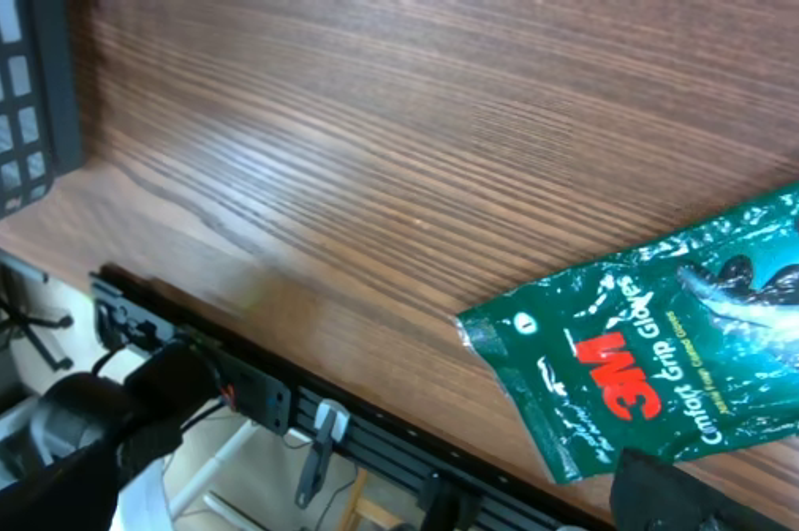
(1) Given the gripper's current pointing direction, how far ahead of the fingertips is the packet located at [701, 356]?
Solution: 15 centimeters
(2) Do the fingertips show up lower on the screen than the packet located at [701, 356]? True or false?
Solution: True
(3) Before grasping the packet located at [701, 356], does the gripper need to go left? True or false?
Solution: False
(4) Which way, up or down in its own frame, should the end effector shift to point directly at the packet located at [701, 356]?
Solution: Down
